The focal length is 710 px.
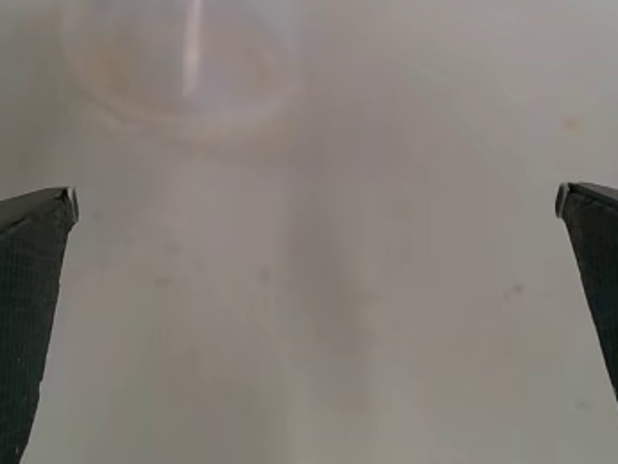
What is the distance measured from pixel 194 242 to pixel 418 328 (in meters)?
0.069

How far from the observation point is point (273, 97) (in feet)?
0.886

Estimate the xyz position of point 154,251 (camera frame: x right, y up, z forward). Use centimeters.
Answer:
(-4.5, -0.6, 20.5)

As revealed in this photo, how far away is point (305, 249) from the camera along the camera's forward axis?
217 mm

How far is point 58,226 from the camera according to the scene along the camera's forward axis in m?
0.094

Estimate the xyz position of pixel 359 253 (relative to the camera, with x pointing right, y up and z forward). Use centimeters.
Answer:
(1.5, -0.6, 21.9)

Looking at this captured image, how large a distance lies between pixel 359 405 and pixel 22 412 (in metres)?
0.113

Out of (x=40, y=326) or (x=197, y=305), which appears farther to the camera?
(x=197, y=305)

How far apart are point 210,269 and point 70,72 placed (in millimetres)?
107

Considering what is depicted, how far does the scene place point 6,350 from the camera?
0.075 m

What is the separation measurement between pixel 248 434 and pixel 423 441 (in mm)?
42

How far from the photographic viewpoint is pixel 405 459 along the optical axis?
17.2cm

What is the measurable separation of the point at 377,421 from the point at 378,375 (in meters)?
0.014

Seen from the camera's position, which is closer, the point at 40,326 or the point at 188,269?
the point at 40,326

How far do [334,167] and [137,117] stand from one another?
0.072 m

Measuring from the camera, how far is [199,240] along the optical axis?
8.31 inches

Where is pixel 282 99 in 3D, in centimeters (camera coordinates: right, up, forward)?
(-1.0, 5.1, 27.0)

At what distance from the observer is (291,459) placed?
16.8 cm

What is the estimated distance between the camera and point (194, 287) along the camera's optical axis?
0.198m

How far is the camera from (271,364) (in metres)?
0.185
